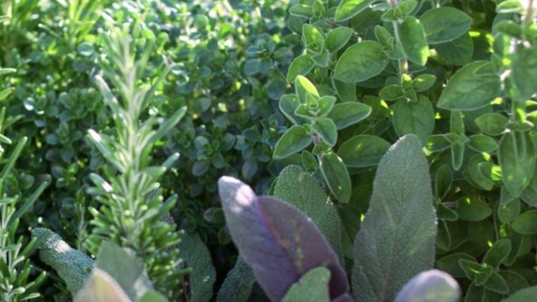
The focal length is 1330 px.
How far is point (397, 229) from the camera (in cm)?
51.2
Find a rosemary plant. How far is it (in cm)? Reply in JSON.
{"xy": [133, 162], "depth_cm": 47.2}
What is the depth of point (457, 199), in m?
0.56
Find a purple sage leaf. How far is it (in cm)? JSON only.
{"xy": [393, 230], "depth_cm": 51.3}
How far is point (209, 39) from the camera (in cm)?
65.3
